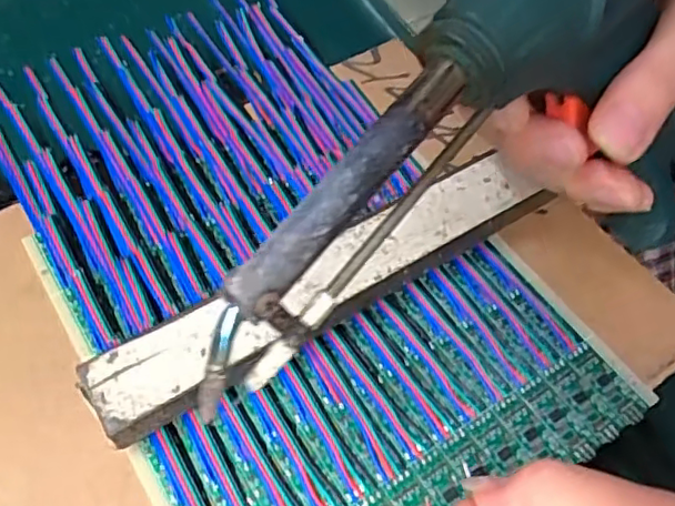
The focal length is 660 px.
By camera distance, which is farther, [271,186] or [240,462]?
[271,186]

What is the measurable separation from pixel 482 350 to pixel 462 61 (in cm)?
11.9

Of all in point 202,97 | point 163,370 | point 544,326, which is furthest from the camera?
point 202,97

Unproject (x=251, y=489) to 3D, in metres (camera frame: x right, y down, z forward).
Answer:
(-0.028, 0.079, 0.222)

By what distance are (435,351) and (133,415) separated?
0.355 ft

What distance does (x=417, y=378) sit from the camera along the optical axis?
9.55 inches

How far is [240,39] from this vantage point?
0.33m

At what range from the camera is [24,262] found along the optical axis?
273 mm

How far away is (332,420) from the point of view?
23.4cm

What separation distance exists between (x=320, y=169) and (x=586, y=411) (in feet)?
0.48

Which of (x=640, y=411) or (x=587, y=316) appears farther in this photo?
(x=587, y=316)

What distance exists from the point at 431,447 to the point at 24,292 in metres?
0.17

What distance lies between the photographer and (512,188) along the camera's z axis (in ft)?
0.86

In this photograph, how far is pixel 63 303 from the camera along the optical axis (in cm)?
26.1

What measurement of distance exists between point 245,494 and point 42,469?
7.0 centimetres

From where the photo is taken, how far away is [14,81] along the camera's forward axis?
38.6 centimetres

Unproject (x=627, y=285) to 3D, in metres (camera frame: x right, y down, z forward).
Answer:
(0.119, 0.013, 0.267)

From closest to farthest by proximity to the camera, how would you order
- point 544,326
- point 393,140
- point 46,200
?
1. point 393,140
2. point 544,326
3. point 46,200

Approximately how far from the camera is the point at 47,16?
406 millimetres

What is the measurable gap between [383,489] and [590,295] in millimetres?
115

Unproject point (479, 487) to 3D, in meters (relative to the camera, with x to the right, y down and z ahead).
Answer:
(0.040, 0.067, 0.188)

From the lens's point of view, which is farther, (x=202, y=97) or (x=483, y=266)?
(x=202, y=97)

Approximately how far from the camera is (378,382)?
0.24 m
